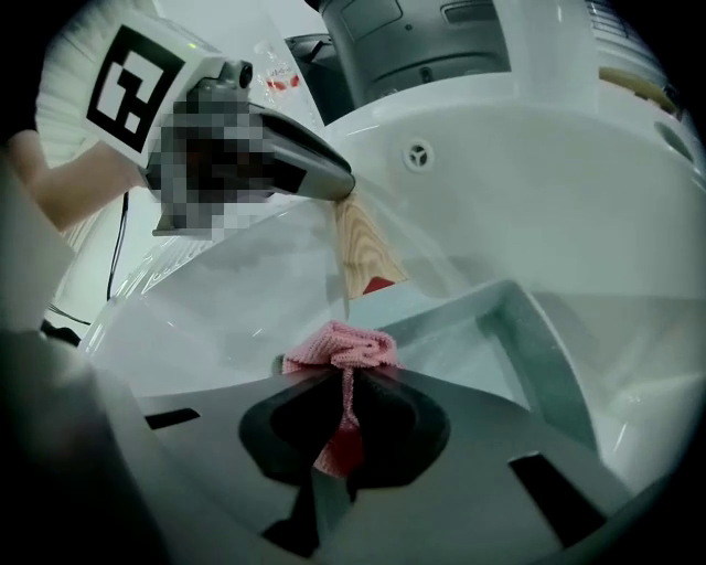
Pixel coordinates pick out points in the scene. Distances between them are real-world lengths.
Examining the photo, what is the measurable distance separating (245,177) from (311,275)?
0.127 metres

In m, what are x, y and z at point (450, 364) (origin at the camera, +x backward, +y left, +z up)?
(-0.094, -0.067, -0.057)

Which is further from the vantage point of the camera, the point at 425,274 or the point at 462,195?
the point at 425,274

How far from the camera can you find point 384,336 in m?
0.102

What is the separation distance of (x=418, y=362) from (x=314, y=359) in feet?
0.232

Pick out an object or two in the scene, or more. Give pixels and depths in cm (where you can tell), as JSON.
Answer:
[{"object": "grey pan", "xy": [530, 341]}, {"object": "wooden handle", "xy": [364, 247], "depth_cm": 11.2}, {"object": "scrubber", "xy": [339, 351], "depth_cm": 10.4}]

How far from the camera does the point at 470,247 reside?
0.382 feet

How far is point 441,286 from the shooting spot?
0.153 metres

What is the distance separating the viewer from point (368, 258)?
108mm

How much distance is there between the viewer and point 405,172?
128 millimetres

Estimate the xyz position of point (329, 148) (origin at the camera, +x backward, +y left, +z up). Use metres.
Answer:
(-0.132, 0.020, 0.123)

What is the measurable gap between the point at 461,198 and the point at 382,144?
0.285 feet

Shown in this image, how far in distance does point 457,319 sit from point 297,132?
0.638 ft

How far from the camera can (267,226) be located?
17.4 centimetres

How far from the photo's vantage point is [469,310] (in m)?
0.096

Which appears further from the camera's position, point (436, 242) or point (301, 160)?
point (436, 242)

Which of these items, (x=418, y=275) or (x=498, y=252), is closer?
(x=498, y=252)

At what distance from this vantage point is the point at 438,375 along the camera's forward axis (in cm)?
9.4
